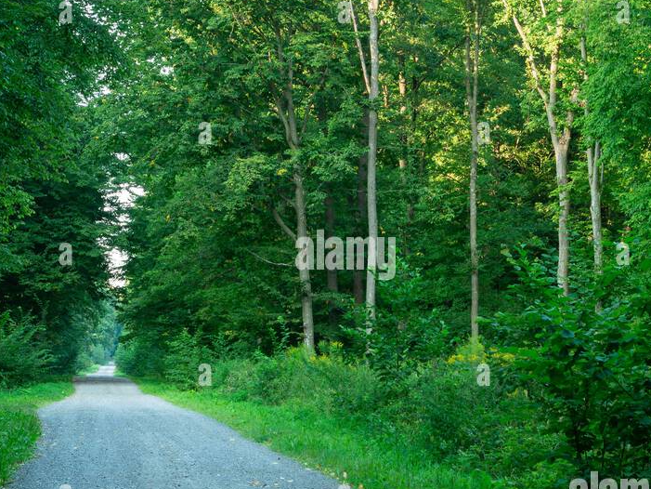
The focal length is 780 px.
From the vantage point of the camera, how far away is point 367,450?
12.8 meters

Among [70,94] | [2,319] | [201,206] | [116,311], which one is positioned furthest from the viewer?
[116,311]

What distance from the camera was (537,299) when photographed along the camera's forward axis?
879 centimetres

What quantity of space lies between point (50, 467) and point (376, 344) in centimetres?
656

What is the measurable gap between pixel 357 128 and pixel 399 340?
14.8 metres

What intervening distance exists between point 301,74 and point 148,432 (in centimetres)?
1688

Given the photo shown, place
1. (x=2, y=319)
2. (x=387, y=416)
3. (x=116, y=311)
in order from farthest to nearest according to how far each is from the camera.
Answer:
(x=116, y=311) → (x=2, y=319) → (x=387, y=416)

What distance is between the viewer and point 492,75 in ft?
117

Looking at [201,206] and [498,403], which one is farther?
[201,206]

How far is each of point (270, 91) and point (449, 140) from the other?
11032 millimetres

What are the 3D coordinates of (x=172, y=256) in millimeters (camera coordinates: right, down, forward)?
(-6323, 508, 32560)

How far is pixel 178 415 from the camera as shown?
20.9m

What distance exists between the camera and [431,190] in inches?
1106

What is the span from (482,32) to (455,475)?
27.1 meters

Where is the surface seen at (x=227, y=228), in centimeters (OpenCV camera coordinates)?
(-383, -61, 3102)

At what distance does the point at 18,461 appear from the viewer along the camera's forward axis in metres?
12.2

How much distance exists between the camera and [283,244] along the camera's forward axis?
103 ft

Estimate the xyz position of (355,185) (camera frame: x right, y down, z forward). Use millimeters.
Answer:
(1211, -2355, 31829)

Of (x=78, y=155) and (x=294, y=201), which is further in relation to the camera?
(x=78, y=155)

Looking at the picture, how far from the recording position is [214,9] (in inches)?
1084

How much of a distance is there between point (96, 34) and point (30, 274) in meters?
27.4

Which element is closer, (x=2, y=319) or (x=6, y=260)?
(x=6, y=260)

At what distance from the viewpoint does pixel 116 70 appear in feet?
63.2
